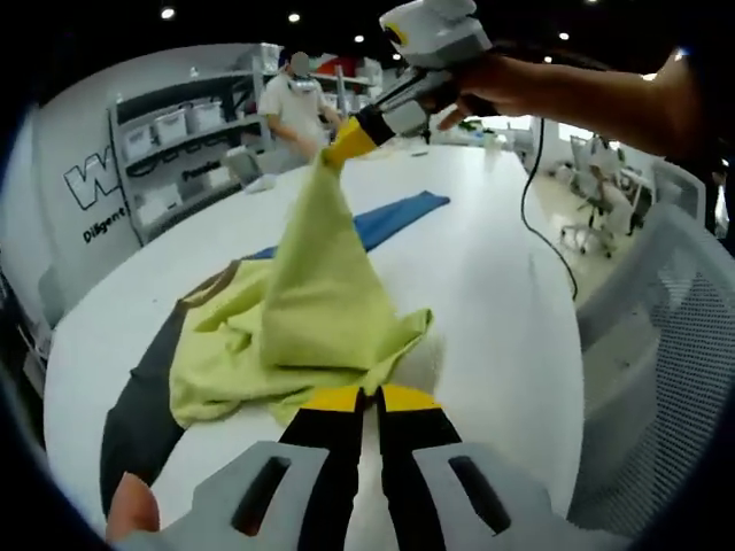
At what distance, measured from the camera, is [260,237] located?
1.508 feet

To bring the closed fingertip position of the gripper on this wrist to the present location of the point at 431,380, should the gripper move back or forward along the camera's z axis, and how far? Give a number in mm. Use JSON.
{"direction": "forward", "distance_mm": 54}

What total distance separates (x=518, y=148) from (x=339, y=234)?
5.621 meters

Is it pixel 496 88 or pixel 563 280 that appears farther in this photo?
pixel 563 280

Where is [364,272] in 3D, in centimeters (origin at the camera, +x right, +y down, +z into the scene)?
(-0.7, -0.2, 21.7)

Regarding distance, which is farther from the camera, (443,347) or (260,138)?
(260,138)

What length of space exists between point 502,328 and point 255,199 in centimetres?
84.5

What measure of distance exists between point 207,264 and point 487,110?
500 millimetres

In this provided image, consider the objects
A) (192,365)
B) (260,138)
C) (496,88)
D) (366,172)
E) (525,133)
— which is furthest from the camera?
(525,133)

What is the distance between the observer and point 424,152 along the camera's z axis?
120.9 centimetres

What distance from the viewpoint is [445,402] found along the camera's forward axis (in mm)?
160

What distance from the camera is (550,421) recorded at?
12.2 centimetres

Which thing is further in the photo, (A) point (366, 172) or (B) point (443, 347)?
(A) point (366, 172)

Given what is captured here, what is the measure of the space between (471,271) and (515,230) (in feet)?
0.555

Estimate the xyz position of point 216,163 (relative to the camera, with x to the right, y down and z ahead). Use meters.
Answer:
(-1.779, -1.268, 2.151)

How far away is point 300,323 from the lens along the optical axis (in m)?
0.183

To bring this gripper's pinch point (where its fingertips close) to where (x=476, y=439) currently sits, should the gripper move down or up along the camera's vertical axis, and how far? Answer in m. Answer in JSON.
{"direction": "down", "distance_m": 0.063}

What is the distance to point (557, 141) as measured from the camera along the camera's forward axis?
3470 mm

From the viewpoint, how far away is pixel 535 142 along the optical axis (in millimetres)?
3745

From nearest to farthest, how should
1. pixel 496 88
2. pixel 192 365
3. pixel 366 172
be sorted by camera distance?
pixel 496 88, pixel 192 365, pixel 366 172

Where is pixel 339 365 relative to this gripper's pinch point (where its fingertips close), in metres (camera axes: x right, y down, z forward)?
(-0.024, 0.022, 0.060)

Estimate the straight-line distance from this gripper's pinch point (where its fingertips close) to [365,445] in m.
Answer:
0.068

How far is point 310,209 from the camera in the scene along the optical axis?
193mm

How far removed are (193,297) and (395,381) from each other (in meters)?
0.310

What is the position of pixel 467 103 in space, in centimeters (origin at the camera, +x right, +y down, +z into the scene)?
(9.6, -17.3, 18.9)

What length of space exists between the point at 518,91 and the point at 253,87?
124.24 inches

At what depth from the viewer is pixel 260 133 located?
8.172 ft
